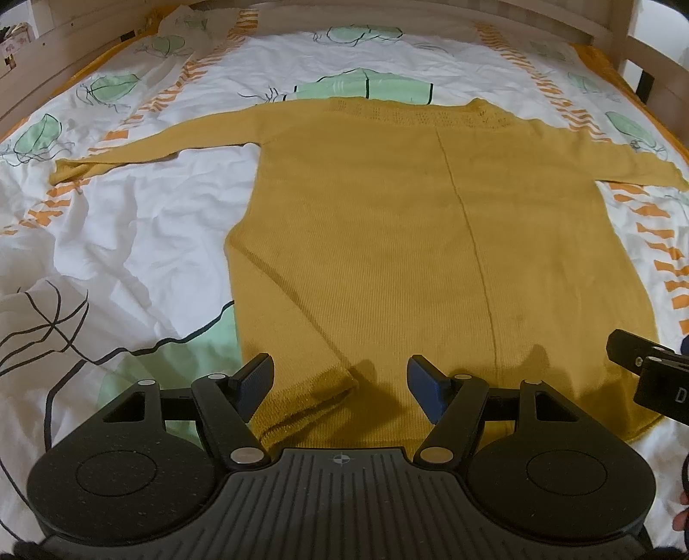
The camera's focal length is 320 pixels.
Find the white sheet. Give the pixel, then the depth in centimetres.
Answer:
(x=128, y=241), 27 cm
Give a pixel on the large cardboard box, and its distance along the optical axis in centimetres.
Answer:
This image doesn't seem to have a large cardboard box in it.
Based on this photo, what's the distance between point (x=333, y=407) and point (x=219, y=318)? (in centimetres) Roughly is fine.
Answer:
10 cm
